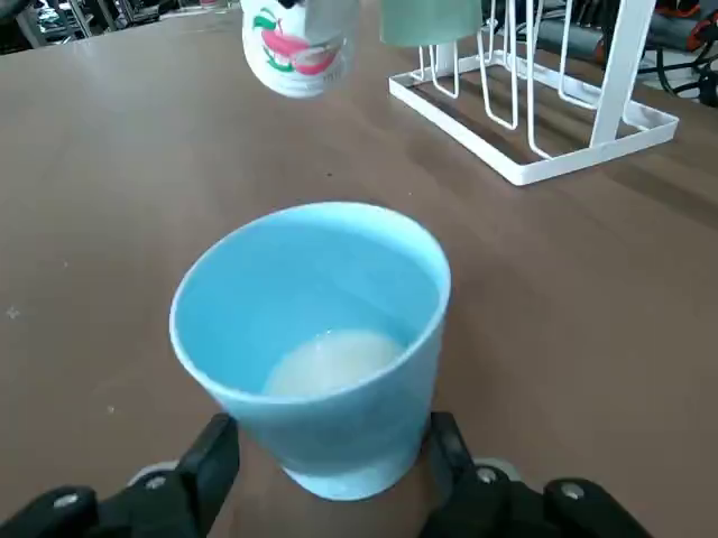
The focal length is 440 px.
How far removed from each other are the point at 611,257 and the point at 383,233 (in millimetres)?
147

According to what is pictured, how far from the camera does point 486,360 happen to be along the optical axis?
0.191 meters

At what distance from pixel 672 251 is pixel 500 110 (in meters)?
0.209

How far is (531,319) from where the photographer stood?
204 millimetres

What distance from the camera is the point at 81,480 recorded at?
174 mm

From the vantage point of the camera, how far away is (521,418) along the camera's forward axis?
0.169m

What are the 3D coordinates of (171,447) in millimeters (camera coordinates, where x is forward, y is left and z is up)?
(180, 79, -74)

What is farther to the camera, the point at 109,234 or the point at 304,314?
the point at 109,234

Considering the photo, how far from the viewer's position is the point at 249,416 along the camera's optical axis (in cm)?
10.8

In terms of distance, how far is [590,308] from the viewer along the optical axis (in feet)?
0.672

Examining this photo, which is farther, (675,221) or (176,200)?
(176,200)

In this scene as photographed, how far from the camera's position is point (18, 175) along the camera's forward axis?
1.390 ft

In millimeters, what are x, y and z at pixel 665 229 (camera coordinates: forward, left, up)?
(239, -170, 23)

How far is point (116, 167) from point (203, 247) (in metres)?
0.191

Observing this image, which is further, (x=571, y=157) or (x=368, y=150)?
(x=368, y=150)

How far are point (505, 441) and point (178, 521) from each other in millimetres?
120

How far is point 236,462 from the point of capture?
0.144 metres

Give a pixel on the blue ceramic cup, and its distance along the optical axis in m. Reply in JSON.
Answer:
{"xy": [320, 336], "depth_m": 0.183}
